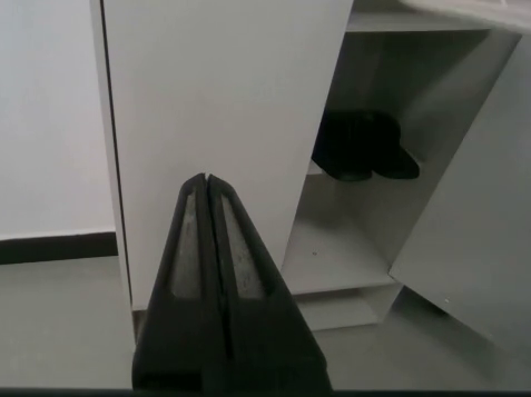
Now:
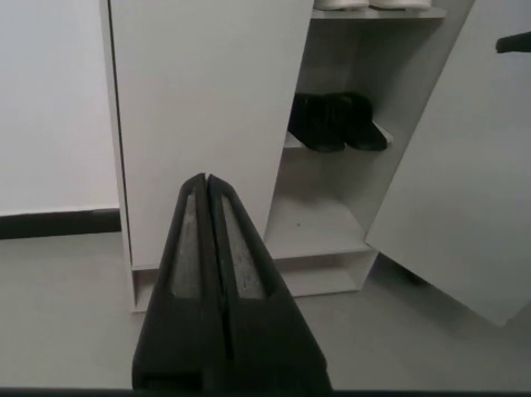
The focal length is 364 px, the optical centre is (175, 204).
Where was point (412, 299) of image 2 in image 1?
[437, 333]
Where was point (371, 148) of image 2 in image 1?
[401, 176]
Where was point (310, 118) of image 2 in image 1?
[330, 139]
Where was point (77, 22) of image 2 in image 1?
[69, 33]
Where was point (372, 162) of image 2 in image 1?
[401, 191]
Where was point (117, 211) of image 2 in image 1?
[113, 233]
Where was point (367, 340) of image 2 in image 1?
[392, 383]
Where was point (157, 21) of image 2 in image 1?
[161, 40]
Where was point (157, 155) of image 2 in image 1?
[160, 190]
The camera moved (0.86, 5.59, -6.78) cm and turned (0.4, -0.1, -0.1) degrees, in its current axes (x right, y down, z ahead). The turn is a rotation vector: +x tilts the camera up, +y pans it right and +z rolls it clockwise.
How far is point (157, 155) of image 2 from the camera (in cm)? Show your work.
In image 1: (160, 190)
Lens distortion: small
Corrected for the turn = (160, 190) rotated by (-0.4, 0.1, 0.1) degrees = (161, 193)
Disparity in y = 193 - 155 = 38 px
Pixels from centre = 193 - 204 = -11 px
Depth = (focal length × move down - pixels from centre × move ahead) / disparity = (364 × 5.59 - (-11) × (-6.78)) / 38 = (2034.76 - 74.58) / 38 = 1960.18 / 38 = 51.6 cm
